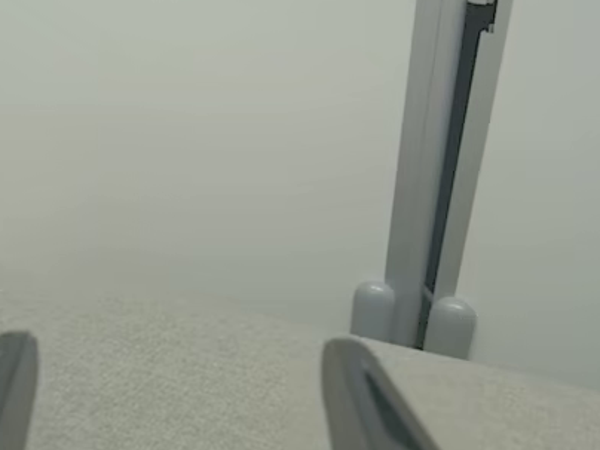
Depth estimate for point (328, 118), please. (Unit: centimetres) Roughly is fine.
64 centimetres
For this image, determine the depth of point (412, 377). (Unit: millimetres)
365 millimetres
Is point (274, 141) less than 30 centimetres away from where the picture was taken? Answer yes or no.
no
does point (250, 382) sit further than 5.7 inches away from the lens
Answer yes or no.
yes
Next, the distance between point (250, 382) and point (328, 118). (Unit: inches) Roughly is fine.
14 inches
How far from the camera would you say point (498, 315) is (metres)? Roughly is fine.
0.65 metres
